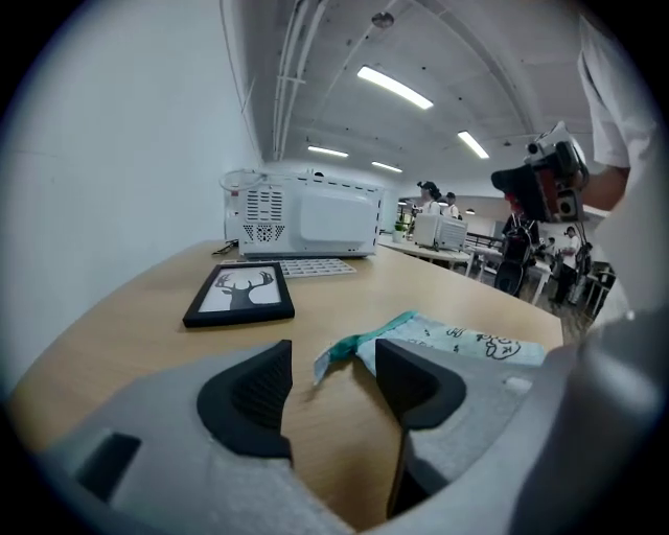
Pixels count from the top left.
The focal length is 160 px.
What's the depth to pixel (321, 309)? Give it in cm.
25.2 cm
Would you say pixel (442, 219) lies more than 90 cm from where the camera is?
yes
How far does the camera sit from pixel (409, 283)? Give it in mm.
395 mm
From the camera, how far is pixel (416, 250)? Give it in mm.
1058 mm
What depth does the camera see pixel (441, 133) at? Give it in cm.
314.2 cm
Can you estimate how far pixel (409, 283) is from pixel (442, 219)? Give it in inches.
40.0 in
